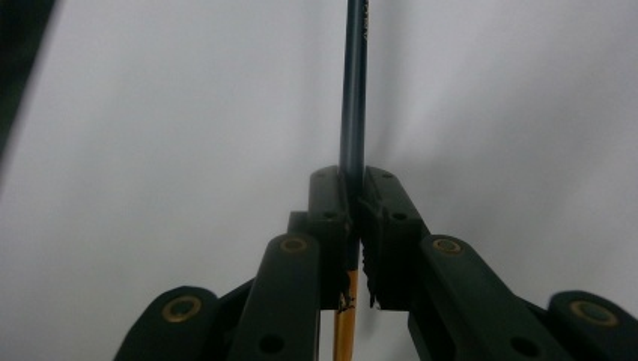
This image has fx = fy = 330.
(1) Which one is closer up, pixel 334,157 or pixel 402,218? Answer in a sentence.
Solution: It's pixel 402,218.
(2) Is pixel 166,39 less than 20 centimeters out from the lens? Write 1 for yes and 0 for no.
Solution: 1
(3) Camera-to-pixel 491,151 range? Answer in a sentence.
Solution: I'd estimate 12.7 centimeters.
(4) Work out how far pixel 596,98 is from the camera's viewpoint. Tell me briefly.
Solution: Around 12.0 centimeters.
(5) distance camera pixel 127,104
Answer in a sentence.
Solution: It's roughly 14.1 centimeters from the lens.
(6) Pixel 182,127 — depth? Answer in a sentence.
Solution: Its depth is about 13.9 centimeters.
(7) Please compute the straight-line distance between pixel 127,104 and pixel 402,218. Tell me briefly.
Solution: About 12.8 centimeters apart.
